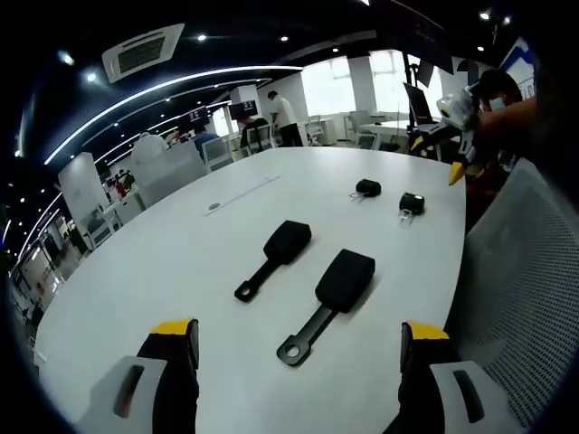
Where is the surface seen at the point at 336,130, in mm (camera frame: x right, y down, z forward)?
(900, -2391, 4055)

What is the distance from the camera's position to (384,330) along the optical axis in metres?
0.164

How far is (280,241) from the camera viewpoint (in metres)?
0.284

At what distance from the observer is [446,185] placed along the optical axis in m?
0.355

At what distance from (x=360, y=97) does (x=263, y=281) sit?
14.984 feet

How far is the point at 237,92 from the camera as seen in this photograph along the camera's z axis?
432.2cm

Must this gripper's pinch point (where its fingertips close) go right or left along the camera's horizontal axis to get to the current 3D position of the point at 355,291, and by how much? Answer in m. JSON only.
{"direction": "right", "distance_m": 0.058}

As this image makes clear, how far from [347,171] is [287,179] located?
18.1cm

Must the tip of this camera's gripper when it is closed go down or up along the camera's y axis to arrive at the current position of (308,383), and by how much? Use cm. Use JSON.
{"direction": "down", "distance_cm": 8.5}

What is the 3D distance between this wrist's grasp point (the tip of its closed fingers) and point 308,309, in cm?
9.9

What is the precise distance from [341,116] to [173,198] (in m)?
4.233

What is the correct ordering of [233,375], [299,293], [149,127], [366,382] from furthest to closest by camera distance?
[149,127] > [299,293] > [233,375] > [366,382]

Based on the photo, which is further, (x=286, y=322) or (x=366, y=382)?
(x=286, y=322)

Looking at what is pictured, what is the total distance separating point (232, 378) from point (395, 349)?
169 millimetres

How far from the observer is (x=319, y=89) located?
3.848 m

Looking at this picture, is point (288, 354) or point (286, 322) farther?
point (286, 322)

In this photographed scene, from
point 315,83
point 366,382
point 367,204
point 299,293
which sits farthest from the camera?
point 315,83

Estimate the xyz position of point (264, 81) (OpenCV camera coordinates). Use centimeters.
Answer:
(-104.9, -466.0, 458.3)

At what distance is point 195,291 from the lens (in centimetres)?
26.6

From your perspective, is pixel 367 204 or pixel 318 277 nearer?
pixel 318 277

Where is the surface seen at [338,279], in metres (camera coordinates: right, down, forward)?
(0.044, 0.053, 0.202)

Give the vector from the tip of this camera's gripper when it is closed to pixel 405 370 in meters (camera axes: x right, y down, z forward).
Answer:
(0.043, 0.002, -0.058)

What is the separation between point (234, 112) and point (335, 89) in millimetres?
2644

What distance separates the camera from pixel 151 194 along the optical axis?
86.1 centimetres

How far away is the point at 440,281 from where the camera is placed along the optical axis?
7.31 inches

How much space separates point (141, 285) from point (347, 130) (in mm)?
4492

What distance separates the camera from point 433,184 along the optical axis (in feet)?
1.212
